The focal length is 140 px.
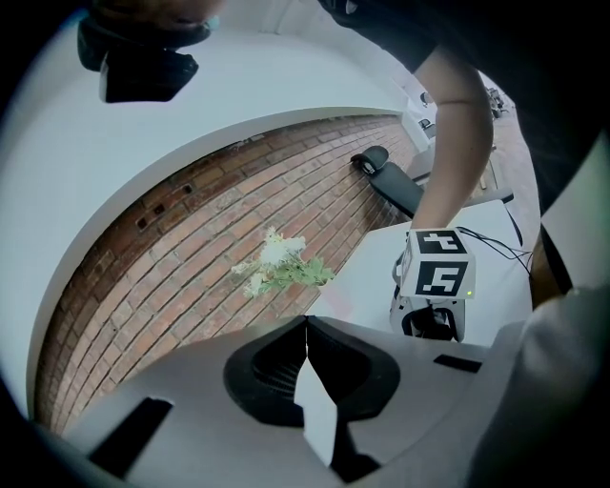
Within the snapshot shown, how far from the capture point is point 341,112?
0.755m

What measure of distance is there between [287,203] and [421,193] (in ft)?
2.970

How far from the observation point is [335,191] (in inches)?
27.44

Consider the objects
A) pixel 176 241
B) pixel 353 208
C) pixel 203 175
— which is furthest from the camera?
pixel 353 208

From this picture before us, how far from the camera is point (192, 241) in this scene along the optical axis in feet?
1.277

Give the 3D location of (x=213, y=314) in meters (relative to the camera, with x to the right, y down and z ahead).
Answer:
(-0.295, 0.226, 0.393)

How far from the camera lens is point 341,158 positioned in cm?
76.9

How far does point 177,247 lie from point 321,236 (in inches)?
21.07

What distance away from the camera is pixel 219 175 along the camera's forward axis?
450 millimetres

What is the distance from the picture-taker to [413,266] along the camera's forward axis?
5.31 inches

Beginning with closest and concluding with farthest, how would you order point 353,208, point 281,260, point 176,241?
1. point 281,260
2. point 176,241
3. point 353,208

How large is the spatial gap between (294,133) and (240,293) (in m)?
0.770

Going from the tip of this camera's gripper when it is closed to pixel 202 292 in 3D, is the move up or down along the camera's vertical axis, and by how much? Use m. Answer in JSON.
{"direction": "down", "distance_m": 0.098}

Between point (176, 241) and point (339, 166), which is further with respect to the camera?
point (339, 166)

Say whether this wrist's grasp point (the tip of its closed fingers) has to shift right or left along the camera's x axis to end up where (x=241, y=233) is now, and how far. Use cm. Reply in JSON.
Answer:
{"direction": "left", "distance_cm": 22.6}

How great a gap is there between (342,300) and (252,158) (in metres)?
0.647

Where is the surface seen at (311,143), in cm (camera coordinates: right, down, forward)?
(3.0, -53.8, 67.5)

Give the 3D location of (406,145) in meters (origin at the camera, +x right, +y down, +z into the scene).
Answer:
(1.469, -1.444, 1.595)

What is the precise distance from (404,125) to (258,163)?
324.6 centimetres

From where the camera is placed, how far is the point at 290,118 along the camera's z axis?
52.6 cm

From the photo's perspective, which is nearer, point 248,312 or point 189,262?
point 189,262

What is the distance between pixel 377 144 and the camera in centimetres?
107.0

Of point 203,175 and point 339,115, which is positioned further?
point 339,115

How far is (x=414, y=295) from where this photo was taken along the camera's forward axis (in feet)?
0.477

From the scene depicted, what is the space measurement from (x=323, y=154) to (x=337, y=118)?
46.9cm

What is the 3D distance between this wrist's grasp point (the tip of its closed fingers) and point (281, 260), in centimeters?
21.4

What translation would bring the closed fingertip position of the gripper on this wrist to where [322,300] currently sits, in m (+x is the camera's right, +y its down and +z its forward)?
(0.059, 0.167, 0.427)
